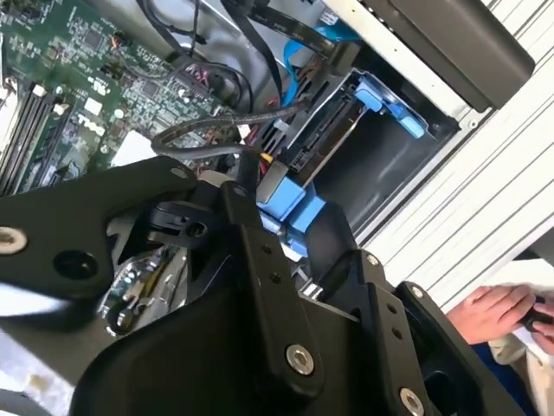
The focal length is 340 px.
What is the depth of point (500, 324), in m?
0.578
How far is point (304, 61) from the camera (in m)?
0.228
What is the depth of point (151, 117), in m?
0.327
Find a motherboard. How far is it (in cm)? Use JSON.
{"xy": [81, 100], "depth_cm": 31.8}
